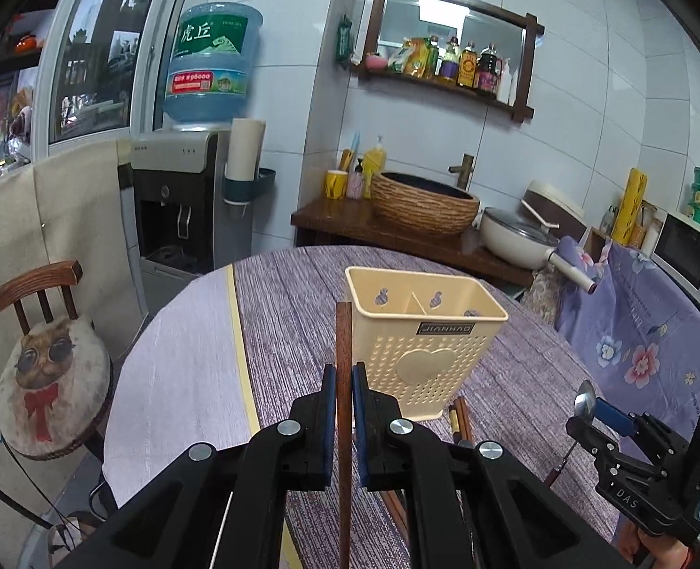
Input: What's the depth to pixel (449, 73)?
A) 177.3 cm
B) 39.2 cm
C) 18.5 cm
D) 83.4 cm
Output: D
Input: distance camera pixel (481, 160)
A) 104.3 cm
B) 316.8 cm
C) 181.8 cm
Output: A
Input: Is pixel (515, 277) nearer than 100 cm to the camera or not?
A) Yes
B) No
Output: A
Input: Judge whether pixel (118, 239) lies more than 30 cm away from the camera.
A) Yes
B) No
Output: A
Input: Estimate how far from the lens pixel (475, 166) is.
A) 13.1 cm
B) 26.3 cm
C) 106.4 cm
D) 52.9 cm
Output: C
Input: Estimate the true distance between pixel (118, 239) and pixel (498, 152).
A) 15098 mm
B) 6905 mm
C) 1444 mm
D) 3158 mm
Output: C
